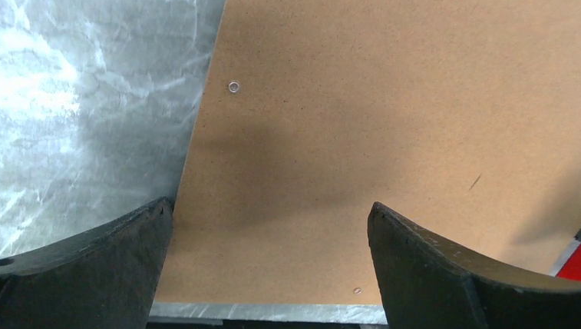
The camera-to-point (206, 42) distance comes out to 126 millimetres.
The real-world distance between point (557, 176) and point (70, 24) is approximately 289 millimetres.
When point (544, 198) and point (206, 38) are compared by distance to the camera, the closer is point (206, 38).
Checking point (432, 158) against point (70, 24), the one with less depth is point (70, 24).
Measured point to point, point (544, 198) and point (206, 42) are 248 millimetres apart.
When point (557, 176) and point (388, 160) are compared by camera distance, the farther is point (557, 176).
